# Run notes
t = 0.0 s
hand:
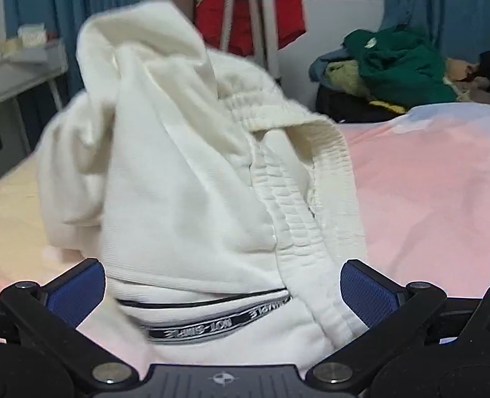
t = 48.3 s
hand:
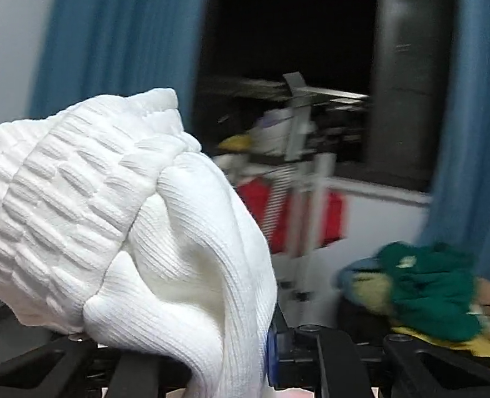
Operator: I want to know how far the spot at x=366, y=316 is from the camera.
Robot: That's 1.35 m.
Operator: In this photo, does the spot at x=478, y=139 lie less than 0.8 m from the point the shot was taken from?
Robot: No.
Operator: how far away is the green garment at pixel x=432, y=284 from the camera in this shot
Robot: The green garment at pixel x=432, y=284 sits about 1.27 m away.
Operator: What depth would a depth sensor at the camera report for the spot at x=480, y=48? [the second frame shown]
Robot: Maybe 1.41 m.
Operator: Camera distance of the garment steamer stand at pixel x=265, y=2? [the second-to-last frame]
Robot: It's about 1.04 m away.
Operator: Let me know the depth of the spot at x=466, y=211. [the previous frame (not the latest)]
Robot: About 0.34 m from the camera.
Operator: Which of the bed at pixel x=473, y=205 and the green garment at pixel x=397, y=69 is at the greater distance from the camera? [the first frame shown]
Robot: The green garment sits farther back.
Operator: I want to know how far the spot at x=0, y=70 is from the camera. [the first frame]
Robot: Its depth is about 1.19 m.
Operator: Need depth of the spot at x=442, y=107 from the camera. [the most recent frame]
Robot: Roughly 1.70 m from the viewpoint.
